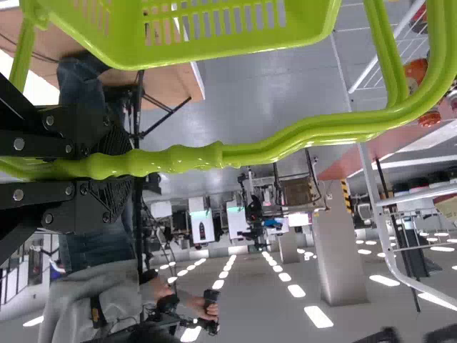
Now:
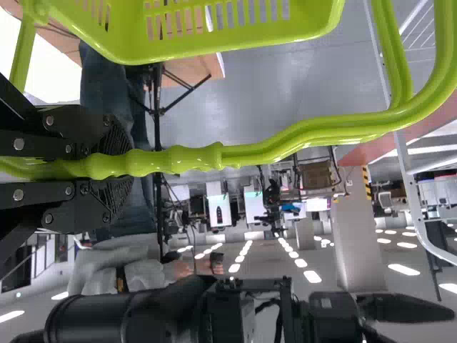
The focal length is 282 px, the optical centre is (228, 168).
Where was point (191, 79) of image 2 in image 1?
[171, 102]
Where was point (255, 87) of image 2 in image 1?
[235, 107]
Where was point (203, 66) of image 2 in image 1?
[183, 88]
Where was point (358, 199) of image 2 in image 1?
[338, 212]
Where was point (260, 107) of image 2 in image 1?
[241, 126]
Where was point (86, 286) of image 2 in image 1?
[61, 321]
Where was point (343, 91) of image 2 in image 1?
[320, 110]
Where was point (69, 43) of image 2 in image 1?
[46, 67]
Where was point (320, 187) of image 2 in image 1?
[301, 202]
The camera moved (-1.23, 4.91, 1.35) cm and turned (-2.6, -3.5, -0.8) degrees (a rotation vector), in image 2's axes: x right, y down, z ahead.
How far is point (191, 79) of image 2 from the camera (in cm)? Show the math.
Match in image 1: (171, 102)
Lens distortion: small
With the camera's turn undone = (171, 102) rotated by (2.6, 3.5, 0.8) degrees = (189, 88)
Parallax in y = 88 − 79 = 9 px, too small to triangulate
Depth ≈ 167.4 cm
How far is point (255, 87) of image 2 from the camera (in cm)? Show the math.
Match in image 1: (235, 107)
Lens distortion: small
With the camera's turn undone = (235, 107) rotated by (2.6, 3.5, 0.8) degrees = (253, 93)
Parallax in y = 93 − 87 = 6 px, too small to triangulate
Depth ≈ 219.4 cm
